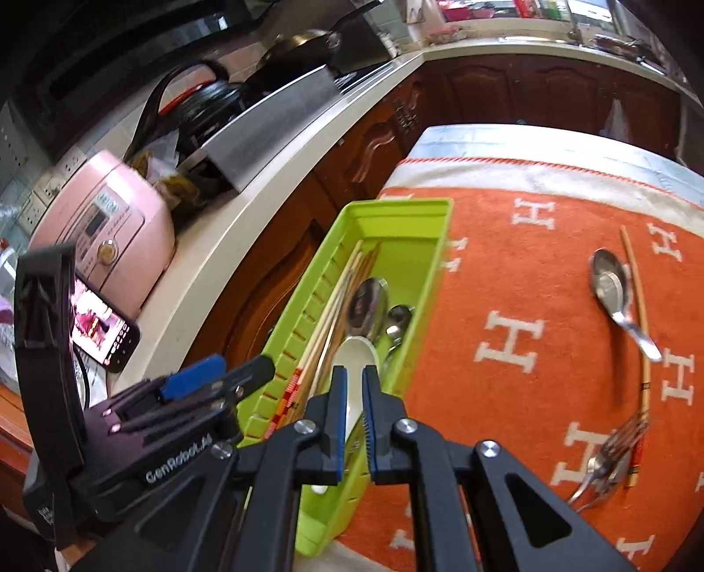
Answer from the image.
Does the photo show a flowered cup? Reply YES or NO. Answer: NO.
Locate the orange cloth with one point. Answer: x=506, y=273
